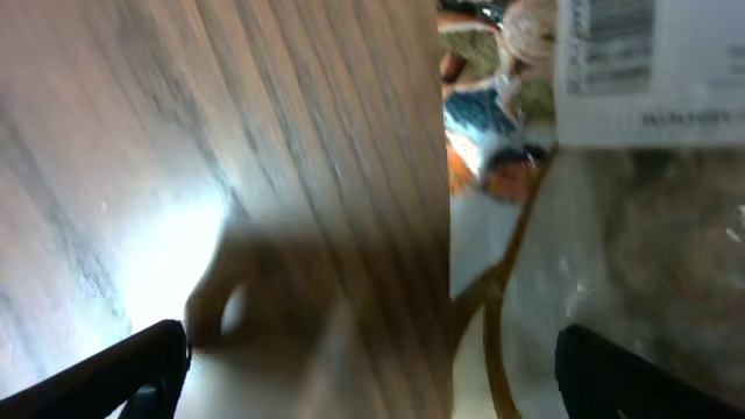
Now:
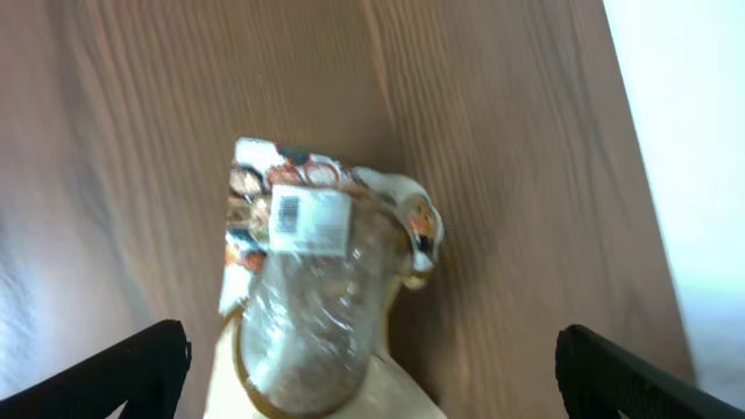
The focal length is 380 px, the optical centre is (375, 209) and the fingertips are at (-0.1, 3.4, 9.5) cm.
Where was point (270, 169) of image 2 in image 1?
out of view
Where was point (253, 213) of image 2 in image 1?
[504, 53]
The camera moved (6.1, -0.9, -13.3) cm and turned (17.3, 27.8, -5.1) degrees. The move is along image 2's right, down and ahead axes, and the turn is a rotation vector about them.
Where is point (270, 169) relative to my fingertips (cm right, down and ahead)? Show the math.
In image 1: out of view, so can't triangulate
Depth ≈ 24.3 cm
Right of the camera = (x - centre x) * depth / focal length = (270 - 375) * 24.3 / 380 = -6.7 cm
Down from the camera = (y - centre y) * depth / focal length = (169 - 209) * 24.3 / 380 = -2.6 cm
From the fingertips = (right, down, depth) - fingertips = (-6.7, -2.6, 24.3) - (-0.1, 3.4, 9.5) = (-6.6, -6.0, 14.8) cm
If I closed now, would that point be between the fingertips? no
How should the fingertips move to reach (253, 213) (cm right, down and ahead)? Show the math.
In image 1: (504, 53)
Lens distortion: small
With the camera's turn undone = (504, 53) rotated by (-17.3, -27.8, 5.1) degrees = (318, 184)
Parallax in x = 318 - 253 = 65 px
Pixels from centre = 318 - 375 = -57 px
Depth = (focal length * move right - pixels from centre * move ahead) / parallax = (380 * 6.1 - (-57) * (-13.3)) / 65 = (2318 - 758.1) / 65 = 1559.9 / 65 = 24.0 cm
Right of the camera = (x - centre x) * depth / focal length = (253 - 375) * 24.0 / 380 = -7.7 cm
Down from the camera = (y - centre y) * depth / focal length = (213 - 209) * 24.0 / 380 = 0.3 cm
From the fingertips = (right, down, depth) - fingertips = (-7.7, 0.3, 24.0) - (-0.1, 3.4, 9.5) = (-7.6, -3.1, 14.5) cm
If I closed now, would that point be between the fingertips? no
